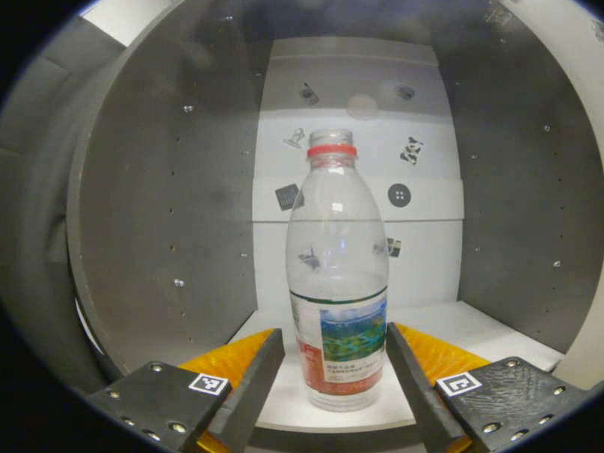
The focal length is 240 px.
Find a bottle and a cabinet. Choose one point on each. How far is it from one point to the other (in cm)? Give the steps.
Bottle: at (337, 273), depth ≈ 12.3 cm
Cabinet: at (171, 183), depth ≈ 16.5 cm
Offset across the image ≈ 15.4 cm
Depth offset = 16.5 - 12.3 = 4.2 cm
Distance = √(offset across the image² + depth offset²) = √(15.4² + 4.2²) = 16.0 cm
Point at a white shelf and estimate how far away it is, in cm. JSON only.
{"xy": [455, 325], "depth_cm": 27.7}
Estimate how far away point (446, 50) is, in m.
0.36
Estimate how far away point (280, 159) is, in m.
0.39
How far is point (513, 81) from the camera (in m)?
0.21
